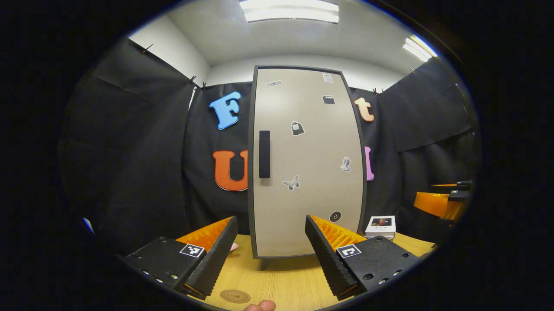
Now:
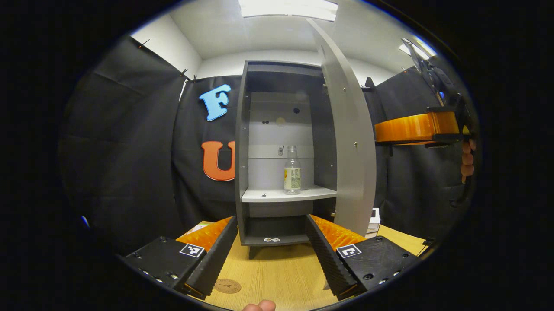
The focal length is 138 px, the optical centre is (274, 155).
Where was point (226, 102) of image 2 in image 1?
[236, 110]
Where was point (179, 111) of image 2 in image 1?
[189, 119]
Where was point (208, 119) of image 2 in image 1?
[219, 128]
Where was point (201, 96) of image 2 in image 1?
[212, 104]
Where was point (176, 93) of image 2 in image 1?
[185, 101]
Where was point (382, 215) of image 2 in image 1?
[397, 223]
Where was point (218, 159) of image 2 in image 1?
[230, 169]
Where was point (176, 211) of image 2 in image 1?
[186, 219]
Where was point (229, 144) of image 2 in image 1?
[241, 154]
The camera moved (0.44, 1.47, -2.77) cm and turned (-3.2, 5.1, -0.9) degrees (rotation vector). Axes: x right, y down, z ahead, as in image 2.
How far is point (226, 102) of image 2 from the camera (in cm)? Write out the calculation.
Match in image 1: (236, 110)
Lens distortion: too large to triangulate
Estimated depth ~ 103.7 cm
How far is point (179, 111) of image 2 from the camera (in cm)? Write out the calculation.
Match in image 1: (189, 119)
Lens distortion: too large to triangulate
Estimated depth ~ 92.2 cm
